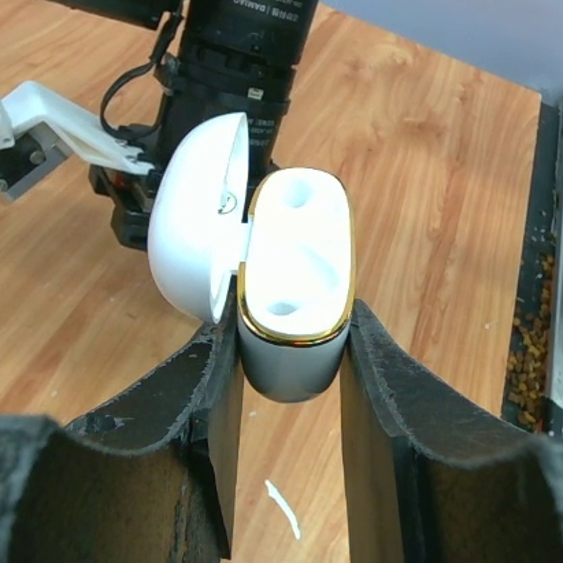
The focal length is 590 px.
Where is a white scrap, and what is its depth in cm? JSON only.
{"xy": [271, 491], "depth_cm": 31.9}
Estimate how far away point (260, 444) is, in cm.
33.5
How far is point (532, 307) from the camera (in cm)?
47.2
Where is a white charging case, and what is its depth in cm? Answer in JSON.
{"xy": [284, 244], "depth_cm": 12.0}
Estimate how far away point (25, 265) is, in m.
0.375
